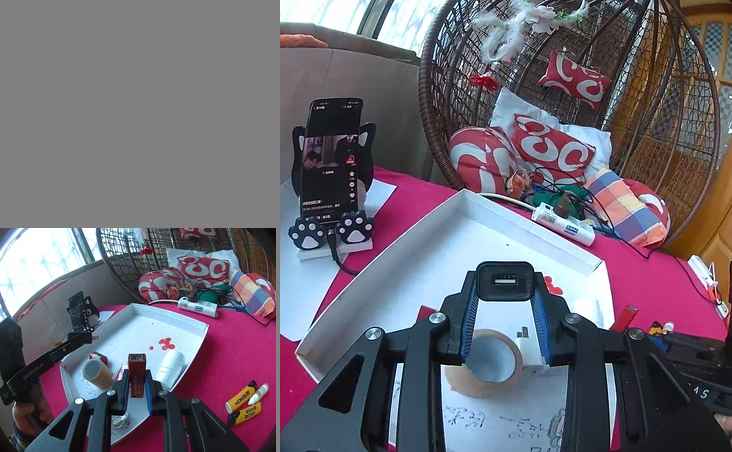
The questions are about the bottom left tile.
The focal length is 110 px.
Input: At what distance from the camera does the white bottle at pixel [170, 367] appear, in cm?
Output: 16.0 centimeters or so.
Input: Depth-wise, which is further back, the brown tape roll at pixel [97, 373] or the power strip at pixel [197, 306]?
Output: The power strip is more distant.
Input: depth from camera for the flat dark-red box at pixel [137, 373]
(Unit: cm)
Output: 11.0 centimeters or so.
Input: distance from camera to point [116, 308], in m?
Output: 0.453 meters or so.
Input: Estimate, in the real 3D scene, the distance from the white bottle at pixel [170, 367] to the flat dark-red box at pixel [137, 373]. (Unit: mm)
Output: 73 millimeters or so.
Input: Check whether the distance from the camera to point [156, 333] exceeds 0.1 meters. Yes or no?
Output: Yes.
